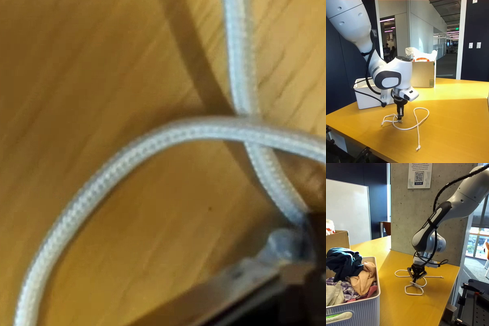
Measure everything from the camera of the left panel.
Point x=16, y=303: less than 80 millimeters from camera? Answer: No
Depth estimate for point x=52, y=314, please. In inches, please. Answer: 6.6 inches
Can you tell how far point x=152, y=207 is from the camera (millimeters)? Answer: 166 millimeters
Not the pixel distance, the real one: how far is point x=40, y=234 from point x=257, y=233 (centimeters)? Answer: 6.1 centimeters
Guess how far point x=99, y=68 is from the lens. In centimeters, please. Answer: 15.7 centimeters
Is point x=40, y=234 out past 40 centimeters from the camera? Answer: No
